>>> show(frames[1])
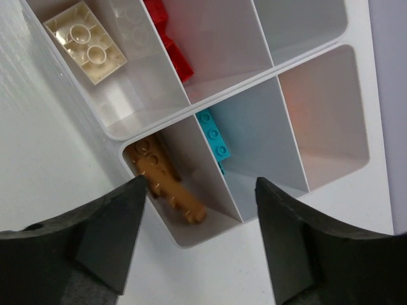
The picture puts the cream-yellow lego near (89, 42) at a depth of 17.6 cm.
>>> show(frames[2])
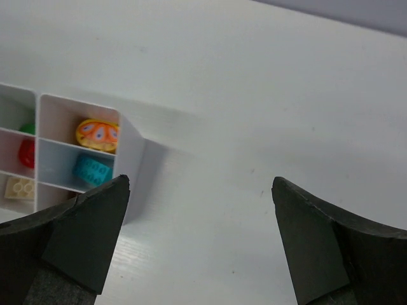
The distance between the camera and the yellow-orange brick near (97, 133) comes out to 33.3 cm.
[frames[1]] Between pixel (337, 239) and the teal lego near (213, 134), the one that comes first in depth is pixel (337, 239).
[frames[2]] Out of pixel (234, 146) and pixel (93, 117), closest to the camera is pixel (93, 117).
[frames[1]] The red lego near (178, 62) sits 21.1 cm from the camera.
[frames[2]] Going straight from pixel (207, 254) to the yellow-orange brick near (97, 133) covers 23.2 cm.
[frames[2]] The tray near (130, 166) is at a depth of 33.6 cm.
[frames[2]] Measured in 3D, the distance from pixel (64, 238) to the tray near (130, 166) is 25.8 cm.
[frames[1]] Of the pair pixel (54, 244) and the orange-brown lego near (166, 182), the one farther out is the orange-brown lego near (166, 182).
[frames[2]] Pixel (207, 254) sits 36.8 cm from the camera.
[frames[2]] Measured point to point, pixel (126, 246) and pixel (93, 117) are 19.4 cm apart.
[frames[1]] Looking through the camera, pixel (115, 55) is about 18.7 cm away.
